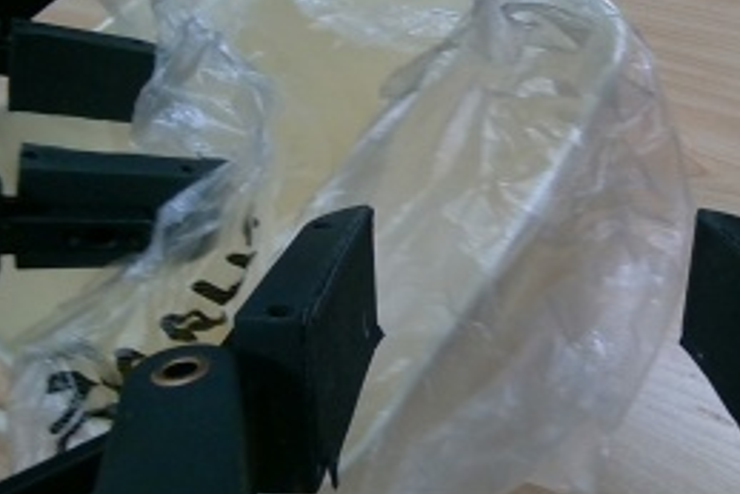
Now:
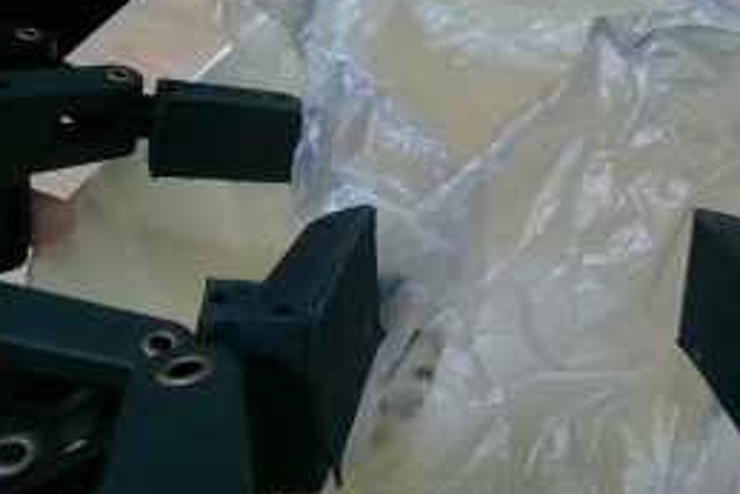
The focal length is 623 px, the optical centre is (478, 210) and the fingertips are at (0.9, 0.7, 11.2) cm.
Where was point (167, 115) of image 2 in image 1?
[19, 51]
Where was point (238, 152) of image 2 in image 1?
[91, 90]
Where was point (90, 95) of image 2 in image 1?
out of view
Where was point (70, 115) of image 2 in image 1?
out of view
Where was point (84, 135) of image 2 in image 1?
out of view
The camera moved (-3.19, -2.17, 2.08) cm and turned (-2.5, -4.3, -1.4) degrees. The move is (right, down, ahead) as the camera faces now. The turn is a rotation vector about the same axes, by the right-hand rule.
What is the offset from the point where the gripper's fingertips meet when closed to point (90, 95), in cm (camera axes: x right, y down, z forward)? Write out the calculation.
In image 1: out of view, so can't triangulate
Depth ≈ 12.7 cm
Right of the camera = (x − centre x) × depth ÷ focal length = (90 − 478) × 12.7 ÷ 623 = -7.9 cm
Down from the camera = (y − centre y) × depth ÷ focal length = (95 − 210) × 12.7 ÷ 623 = -2.3 cm
Offset = (right, down, depth) − fingertips = (-7.9, -2.3, 12.7) − (0.9, 0.7, 11.2) = (-8.8, -3.0, 1.5) cm
Between the fingers? no
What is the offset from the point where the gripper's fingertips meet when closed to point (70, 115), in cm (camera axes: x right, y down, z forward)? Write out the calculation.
In image 1: out of view, so can't triangulate
Depth ≈ 12.7 cm
Right of the camera = (x − centre x) × depth ÷ focal length = (70 − 478) × 12.7 ÷ 623 = -8.3 cm
Down from the camera = (y − centre y) × depth ÷ focal length = (115 − 210) × 12.7 ÷ 623 = -1.9 cm
Offset = (right, down, depth) − fingertips = (-8.3, -1.9, 12.7) − (0.9, 0.7, 11.2) = (-9.2, -2.6, 1.5) cm
Between the fingers? no
